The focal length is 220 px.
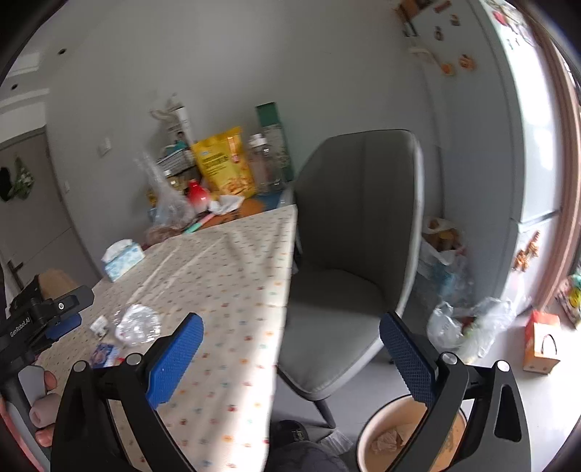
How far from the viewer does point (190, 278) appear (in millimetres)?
403

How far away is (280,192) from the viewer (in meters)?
0.785

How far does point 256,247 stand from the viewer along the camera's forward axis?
43.8cm

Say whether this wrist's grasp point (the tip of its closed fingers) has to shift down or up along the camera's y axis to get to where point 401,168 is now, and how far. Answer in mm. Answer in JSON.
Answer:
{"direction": "up", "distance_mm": 228}

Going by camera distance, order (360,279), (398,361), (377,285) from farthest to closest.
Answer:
(360,279) > (377,285) > (398,361)

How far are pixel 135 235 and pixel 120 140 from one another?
0.638 meters

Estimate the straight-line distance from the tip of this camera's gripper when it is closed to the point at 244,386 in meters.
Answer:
0.121

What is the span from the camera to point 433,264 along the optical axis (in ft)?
2.659

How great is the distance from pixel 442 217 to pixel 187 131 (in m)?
1.353

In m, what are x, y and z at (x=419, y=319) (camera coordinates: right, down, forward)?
(0.645, 0.353, 0.941)

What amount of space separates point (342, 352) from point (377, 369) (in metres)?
0.481

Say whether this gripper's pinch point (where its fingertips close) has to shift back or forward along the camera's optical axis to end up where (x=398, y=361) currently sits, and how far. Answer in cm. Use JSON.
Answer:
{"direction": "back", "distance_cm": 4.7}

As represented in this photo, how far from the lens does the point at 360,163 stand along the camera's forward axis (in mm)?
622

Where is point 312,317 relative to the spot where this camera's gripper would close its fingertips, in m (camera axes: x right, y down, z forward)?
(0.062, 0.164, 0.498)

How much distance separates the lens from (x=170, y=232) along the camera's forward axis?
2.265 ft

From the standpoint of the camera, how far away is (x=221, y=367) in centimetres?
20.7

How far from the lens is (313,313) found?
0.641 metres

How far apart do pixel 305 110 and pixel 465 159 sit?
0.718 metres

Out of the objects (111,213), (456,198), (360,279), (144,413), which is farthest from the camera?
(111,213)

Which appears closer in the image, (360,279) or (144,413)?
(144,413)

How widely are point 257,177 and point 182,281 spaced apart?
1.795 ft

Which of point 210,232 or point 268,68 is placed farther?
point 268,68

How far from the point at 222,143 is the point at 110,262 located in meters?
0.580

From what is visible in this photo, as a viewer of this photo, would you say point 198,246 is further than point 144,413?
Yes

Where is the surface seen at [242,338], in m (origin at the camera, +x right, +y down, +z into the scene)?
(-0.056, 0.103, 0.240)

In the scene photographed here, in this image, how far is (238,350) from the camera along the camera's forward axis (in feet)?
0.737

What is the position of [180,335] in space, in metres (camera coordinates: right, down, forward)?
(-0.048, 0.037, 0.083)
